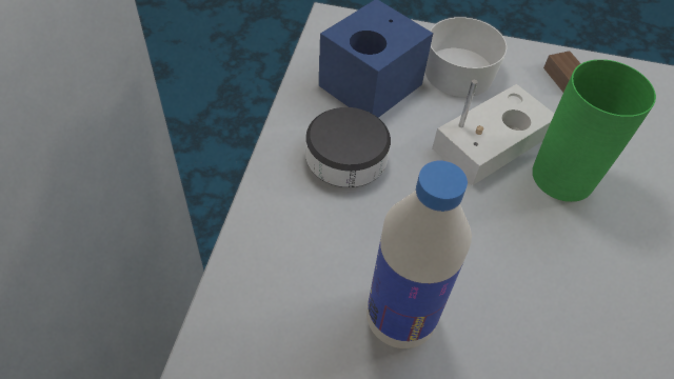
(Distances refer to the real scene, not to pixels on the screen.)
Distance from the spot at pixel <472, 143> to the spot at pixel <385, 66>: 0.116 m
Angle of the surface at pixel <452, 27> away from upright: 4 degrees
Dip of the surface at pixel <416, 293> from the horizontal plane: 90 degrees
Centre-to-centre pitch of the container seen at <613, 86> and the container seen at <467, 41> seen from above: 0.179 m
